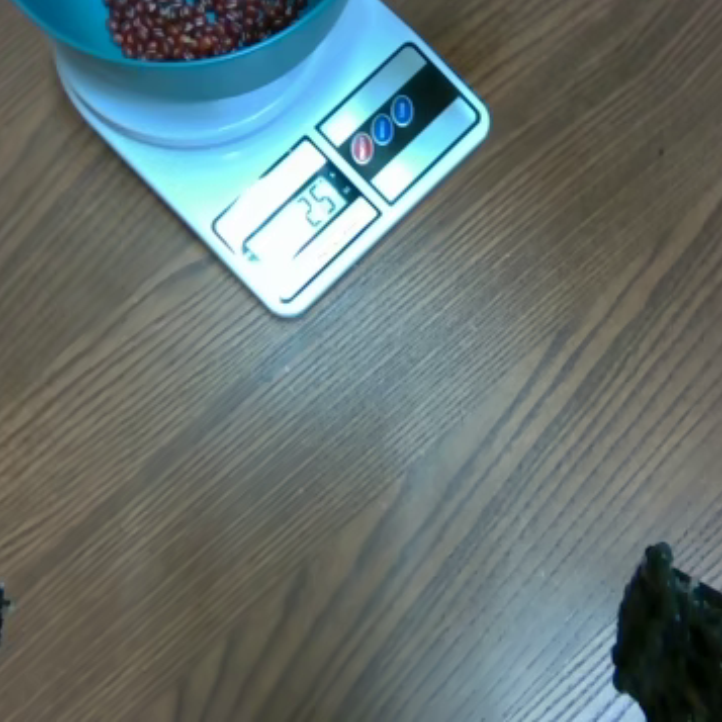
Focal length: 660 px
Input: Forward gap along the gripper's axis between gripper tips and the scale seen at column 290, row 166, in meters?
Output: 0.268
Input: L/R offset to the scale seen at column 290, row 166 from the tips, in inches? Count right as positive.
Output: -0.5
